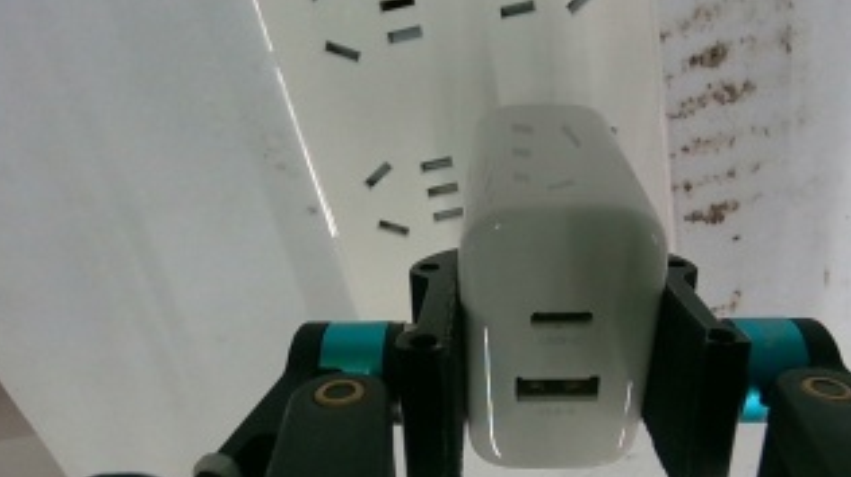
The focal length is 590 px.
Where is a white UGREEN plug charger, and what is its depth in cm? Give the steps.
Location: (564, 251)
Edges: (461, 287), (663, 287)
Span in pixels = 663 - 461 = 202 px
True span ≈ 3.2 cm
Depth = focal length · true span / span in pixels = 590 · 3.2 / 202 = 9.3 cm
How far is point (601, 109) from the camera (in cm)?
13.6
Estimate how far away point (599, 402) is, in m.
0.099
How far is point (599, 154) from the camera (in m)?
0.098
